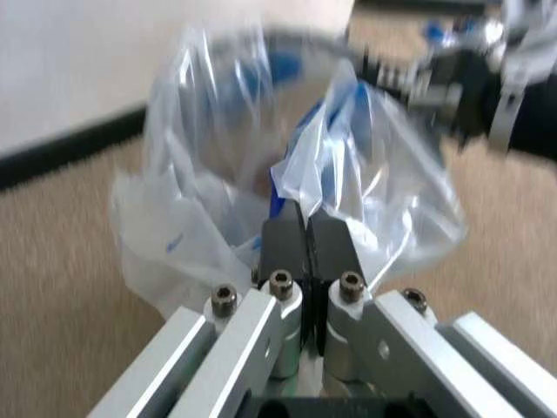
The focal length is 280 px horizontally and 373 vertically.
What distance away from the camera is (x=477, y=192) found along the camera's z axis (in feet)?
2.204

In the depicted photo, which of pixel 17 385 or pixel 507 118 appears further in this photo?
pixel 17 385

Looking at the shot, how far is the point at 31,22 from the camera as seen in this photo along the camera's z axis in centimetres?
34.7

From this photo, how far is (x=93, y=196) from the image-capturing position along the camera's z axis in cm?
47.3

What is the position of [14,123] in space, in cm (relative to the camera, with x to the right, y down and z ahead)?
(-37.1, -9.4, 40.0)

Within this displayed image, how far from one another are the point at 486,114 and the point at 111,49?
474 millimetres

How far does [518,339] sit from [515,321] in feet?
0.086

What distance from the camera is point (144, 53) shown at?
456mm

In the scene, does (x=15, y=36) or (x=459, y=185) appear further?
(x=459, y=185)

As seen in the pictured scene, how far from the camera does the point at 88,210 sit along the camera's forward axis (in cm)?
46.1

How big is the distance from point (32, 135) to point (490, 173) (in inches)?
37.62

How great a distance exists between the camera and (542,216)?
684mm

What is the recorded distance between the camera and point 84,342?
0.383m

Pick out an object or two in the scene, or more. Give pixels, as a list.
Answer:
- bag (261, 157)

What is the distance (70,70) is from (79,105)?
0.160 feet

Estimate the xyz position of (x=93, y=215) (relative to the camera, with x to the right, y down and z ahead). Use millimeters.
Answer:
(-298, 5, 460)

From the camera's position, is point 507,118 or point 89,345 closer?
point 507,118

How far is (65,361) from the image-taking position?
1.211 ft
